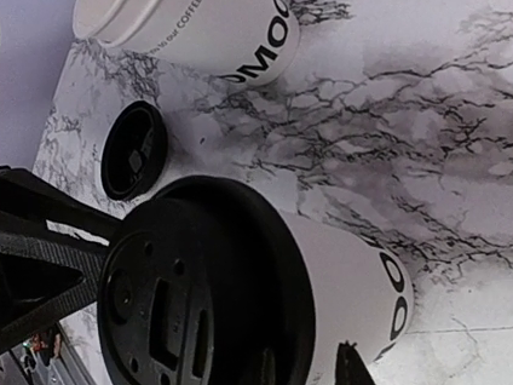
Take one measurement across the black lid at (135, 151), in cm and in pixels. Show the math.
Real size ≈ 8.5 cm
Endpoints: (119, 200), (151, 105)
Size in pixels = √((151 − 119)² + (200 − 105)²) = 100 px
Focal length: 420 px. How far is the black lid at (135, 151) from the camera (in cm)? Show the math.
Depth = focal length × real size / size in pixels = 420 × 8.5 / 100 = 35.7 cm
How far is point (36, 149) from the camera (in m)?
0.644
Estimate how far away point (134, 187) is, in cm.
32.4
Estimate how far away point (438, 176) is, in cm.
19.2
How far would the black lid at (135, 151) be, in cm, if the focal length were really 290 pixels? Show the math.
Depth = focal length × real size / size in pixels = 290 × 8.5 / 100 = 24.6 cm
